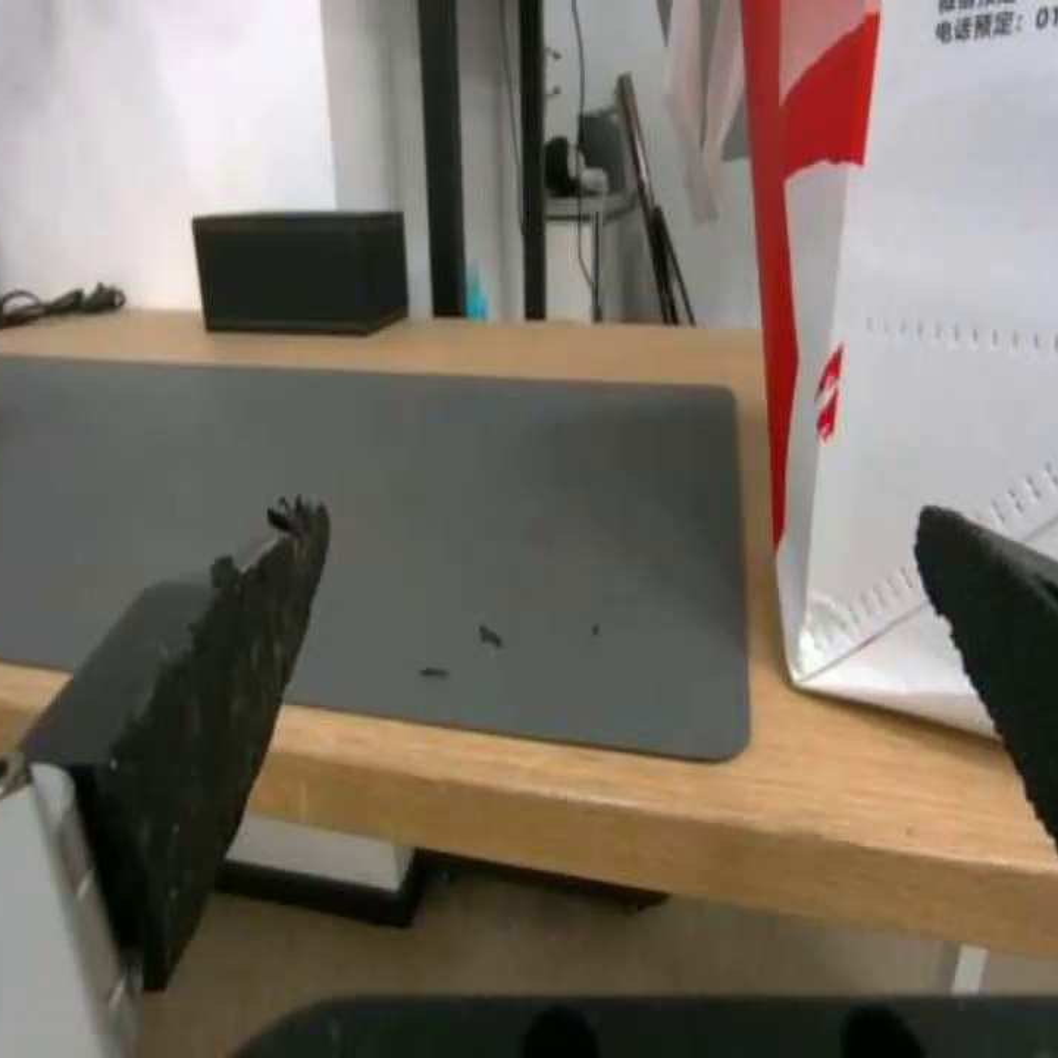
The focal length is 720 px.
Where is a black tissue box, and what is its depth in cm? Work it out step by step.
Position in the image: (290, 274)
Opposite edges: (199, 273), (406, 273)
Size in pixels = 406 - 199 = 207 px
Real size ≈ 22.8 cm
Depth = focal length * real size / size in pixels = 720 * 22.8 / 207 = 79.3 cm
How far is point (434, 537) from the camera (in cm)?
37.8
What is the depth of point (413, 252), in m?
1.079
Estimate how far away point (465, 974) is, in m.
1.108
